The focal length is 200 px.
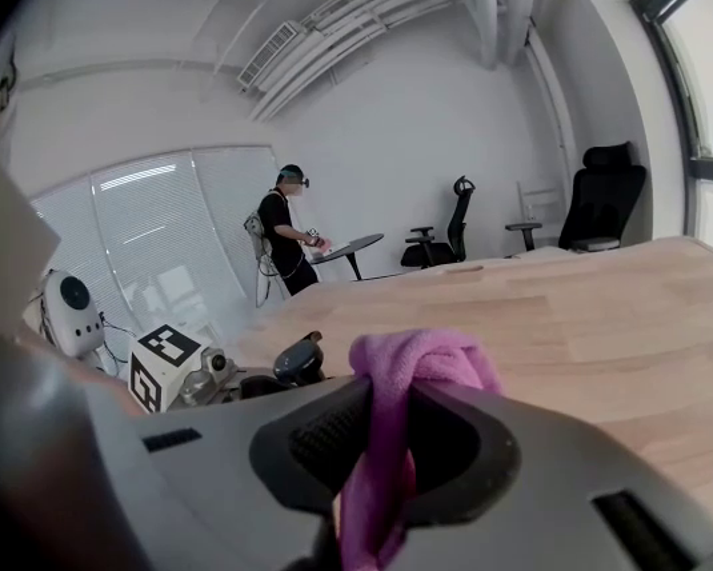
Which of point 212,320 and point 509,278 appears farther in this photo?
point 212,320

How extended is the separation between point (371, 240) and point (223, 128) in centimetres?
234.0

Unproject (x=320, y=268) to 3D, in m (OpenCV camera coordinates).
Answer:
(-0.563, -0.257, 3.144)

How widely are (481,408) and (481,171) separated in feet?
6.967

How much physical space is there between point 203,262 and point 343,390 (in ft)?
7.859

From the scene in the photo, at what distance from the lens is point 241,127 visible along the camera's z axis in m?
2.062

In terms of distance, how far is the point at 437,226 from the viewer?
6.413ft

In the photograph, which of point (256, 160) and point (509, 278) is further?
point (256, 160)

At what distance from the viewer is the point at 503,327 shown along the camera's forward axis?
244 millimetres

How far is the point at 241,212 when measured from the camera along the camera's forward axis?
2.177 metres

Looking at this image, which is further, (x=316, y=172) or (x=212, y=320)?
(x=316, y=172)

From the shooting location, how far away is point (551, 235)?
1136mm

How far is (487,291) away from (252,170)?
113.89 inches

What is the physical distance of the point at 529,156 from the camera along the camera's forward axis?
117.4 cm

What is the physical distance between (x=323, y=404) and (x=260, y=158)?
3.101 metres

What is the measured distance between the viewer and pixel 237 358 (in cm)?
49.6

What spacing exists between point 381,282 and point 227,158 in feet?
8.577

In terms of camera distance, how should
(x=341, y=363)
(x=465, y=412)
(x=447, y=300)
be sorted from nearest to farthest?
(x=465, y=412) → (x=341, y=363) → (x=447, y=300)

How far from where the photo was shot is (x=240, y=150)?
2101 millimetres

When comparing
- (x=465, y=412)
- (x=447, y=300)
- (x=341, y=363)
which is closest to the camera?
(x=465, y=412)

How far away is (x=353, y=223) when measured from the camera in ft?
8.111

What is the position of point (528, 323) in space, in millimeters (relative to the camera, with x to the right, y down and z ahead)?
(243, 58, 224)

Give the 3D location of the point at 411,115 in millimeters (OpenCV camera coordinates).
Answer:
(495, -1720, 1596)
